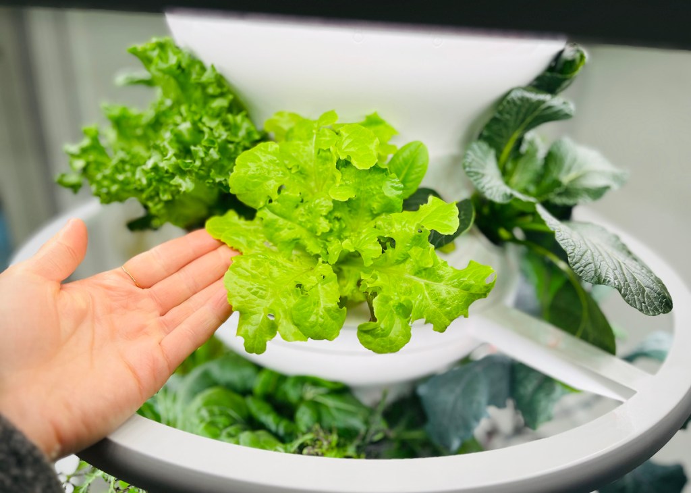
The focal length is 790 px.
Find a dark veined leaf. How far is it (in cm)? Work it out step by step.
Position in the image: (609, 264)
Endpoints: (537, 209), (669, 310)
Apparent size = √((669 − 537)² + (310 − 209)²) = 166 px
True size ≈ 14.0 cm
Depth = focal length × true size / apparent size = 790 × 14.0 / 166 = 66.6 cm
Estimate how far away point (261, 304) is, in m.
0.64
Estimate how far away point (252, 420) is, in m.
0.77
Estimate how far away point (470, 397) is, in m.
0.79
